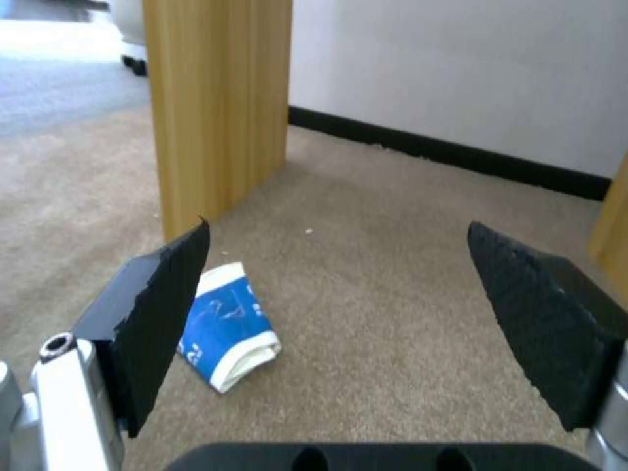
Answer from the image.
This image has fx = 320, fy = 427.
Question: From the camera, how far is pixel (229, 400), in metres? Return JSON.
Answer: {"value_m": 0.301}

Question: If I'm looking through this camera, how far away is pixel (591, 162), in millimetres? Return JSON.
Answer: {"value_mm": 801}

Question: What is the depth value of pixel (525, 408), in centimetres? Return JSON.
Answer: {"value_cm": 32.5}

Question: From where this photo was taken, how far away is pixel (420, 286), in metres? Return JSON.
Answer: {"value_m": 0.458}

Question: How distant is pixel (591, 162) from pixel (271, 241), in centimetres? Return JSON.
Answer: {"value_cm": 84.3}

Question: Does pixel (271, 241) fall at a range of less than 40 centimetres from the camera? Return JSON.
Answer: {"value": false}

